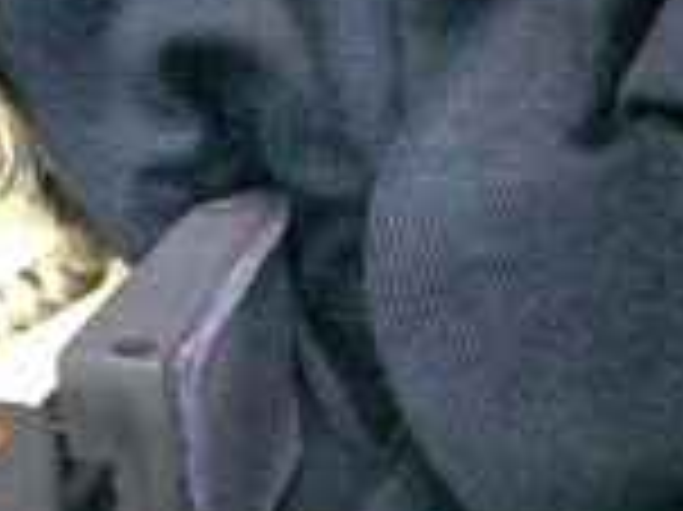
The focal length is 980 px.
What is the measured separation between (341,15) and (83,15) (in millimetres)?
24

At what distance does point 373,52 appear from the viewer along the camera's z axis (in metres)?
0.088

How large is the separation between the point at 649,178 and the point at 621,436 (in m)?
0.018

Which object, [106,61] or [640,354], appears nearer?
[640,354]

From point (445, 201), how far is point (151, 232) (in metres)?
0.037

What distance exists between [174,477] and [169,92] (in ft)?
0.124

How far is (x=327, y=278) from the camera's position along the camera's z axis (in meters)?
0.094

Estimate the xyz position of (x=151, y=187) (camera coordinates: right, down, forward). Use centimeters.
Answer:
(-1.8, -0.7, 10.1)

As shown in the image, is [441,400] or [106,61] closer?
[441,400]

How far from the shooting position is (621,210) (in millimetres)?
67

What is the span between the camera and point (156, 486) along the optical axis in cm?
7.8

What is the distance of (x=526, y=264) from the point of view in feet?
0.229

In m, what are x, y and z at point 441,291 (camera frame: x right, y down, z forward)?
(0.008, 0.003, 0.074)

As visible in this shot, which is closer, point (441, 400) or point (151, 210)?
point (441, 400)

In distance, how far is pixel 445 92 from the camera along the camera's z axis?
0.259ft

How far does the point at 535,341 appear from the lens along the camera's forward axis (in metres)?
0.068

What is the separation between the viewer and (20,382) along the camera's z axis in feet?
0.332

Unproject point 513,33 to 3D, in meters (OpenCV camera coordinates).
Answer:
(0.014, -0.017, 0.076)

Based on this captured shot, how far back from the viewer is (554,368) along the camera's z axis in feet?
0.219

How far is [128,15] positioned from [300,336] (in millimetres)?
34
